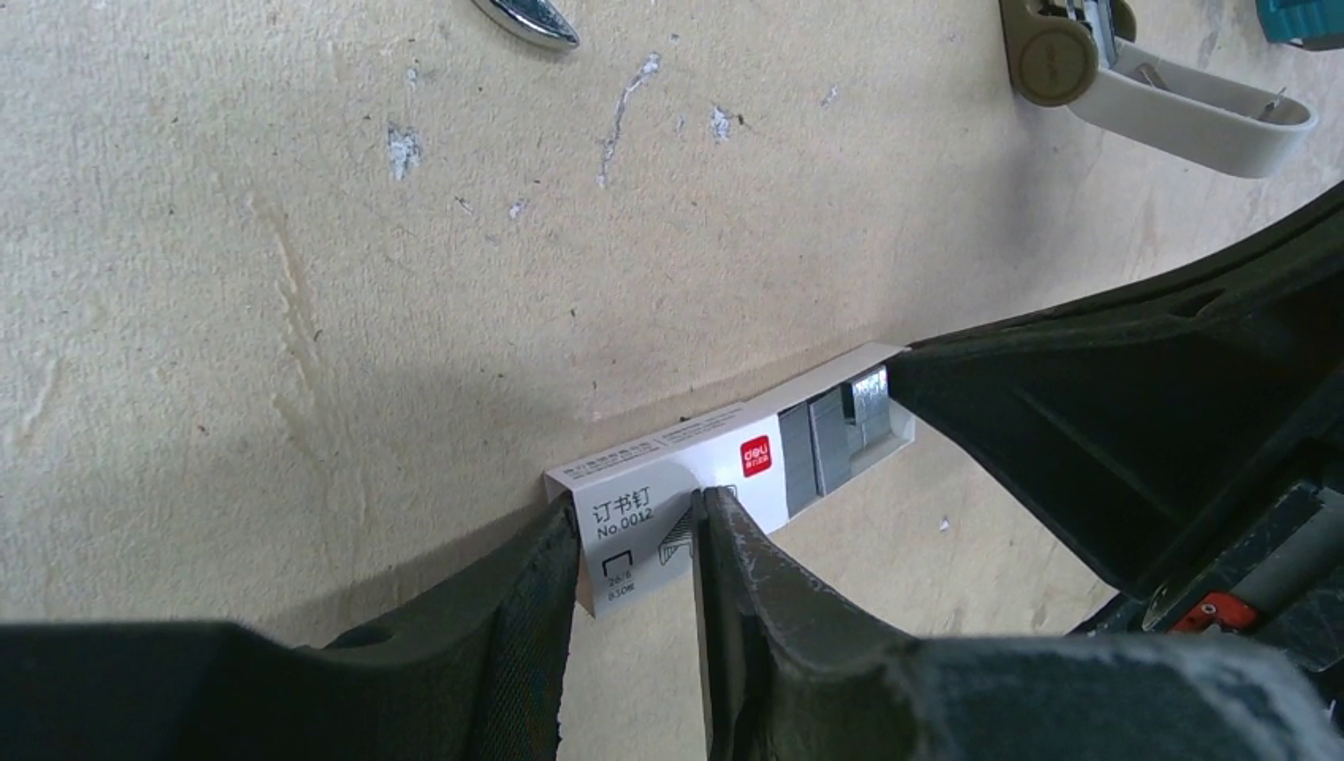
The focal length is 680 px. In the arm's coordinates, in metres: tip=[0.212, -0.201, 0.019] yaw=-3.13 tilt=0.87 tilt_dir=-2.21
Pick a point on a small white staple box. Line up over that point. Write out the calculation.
Small white staple box: at (631, 484)
Spot straight below the gripper: (646, 502)
Error right in the image ≈ -0.006 m
Error up in the image ≈ 0.006 m
Image right, in the arm's axes = (cos(yaw), sin(yaw)) = (cos(-3.13), sin(-3.13)) = (-1.000, -0.012)
Image up, in the arm's axes = (-sin(yaw), cos(yaw)) = (0.012, -1.000)
Move = error right * image right + error up * image up = -0.006 * (-1.000, -0.012) + 0.006 * (0.012, -1.000) = (0.006, -0.006) m
Target = tip + move = (0.212, -0.201) + (0.006, -0.006) = (0.218, -0.207) m
Distance to move = sqrt(0.006^2 + (-0.006)^2) = 0.008 m
Lined up already (within 0.02 m)? 0.008 < 0.02, so yes
